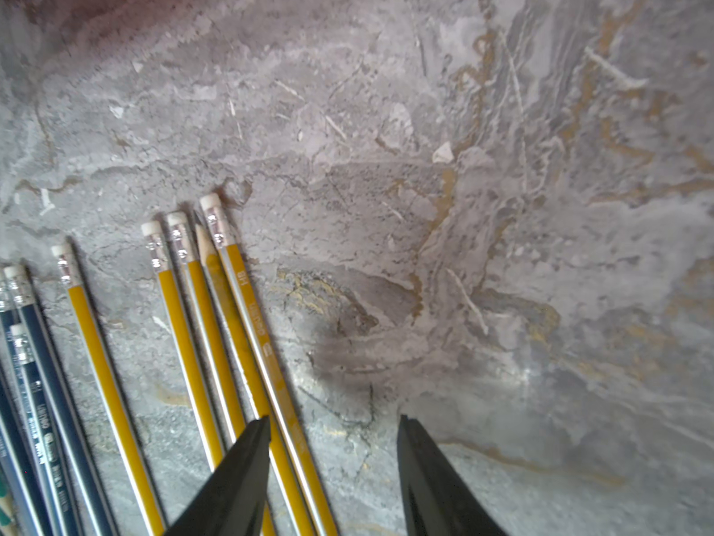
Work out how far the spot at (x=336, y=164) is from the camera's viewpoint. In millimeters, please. Looks like 105 millimeters.
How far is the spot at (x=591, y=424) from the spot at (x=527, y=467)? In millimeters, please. ~24 millimeters
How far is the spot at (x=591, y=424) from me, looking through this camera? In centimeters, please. It's about 10.1 centimeters away.
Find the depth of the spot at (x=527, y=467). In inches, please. I'd say 4.2 inches.
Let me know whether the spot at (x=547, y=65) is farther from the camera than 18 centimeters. no
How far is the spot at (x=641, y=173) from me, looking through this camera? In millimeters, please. Estimated at 89 millimeters.
